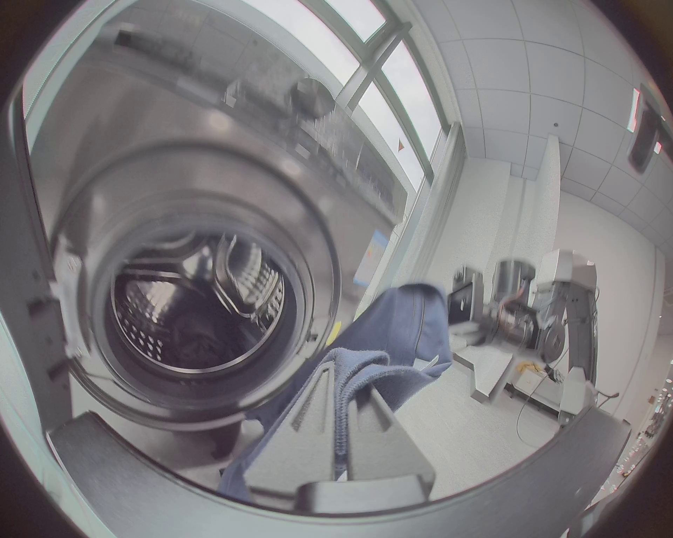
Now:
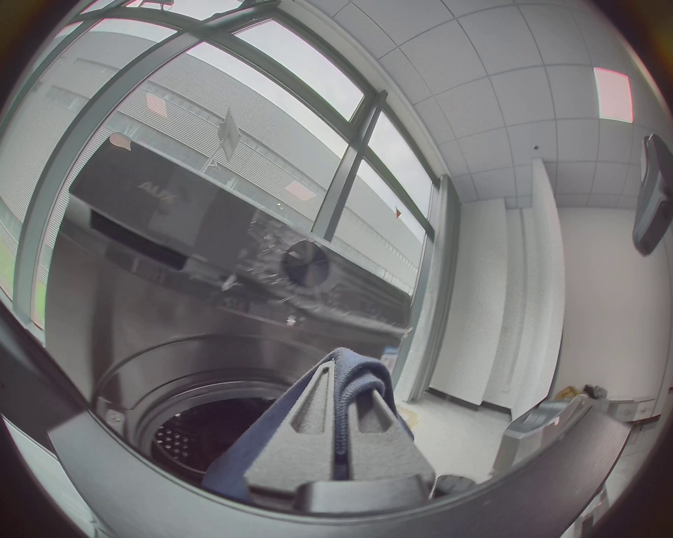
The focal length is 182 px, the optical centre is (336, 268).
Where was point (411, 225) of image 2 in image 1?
[411, 165]
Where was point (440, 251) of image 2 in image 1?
[436, 196]
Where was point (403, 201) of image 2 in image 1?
[408, 136]
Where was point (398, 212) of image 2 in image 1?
[400, 145]
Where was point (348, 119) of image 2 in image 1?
[364, 40]
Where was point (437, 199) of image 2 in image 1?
[444, 144]
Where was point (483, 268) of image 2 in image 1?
[474, 223]
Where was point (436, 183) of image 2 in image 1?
[445, 128]
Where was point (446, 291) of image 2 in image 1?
[434, 236]
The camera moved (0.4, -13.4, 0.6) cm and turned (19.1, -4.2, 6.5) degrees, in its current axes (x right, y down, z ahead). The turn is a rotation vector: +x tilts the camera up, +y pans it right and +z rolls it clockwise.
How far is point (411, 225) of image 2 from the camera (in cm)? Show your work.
Same point in image 1: (411, 165)
Lens distortion: too large to triangulate
Estimated depth ~ 194.4 cm
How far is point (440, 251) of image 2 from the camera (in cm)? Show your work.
Same point in image 1: (436, 196)
Lens distortion: too large to triangulate
Estimated depth ~ 193.5 cm
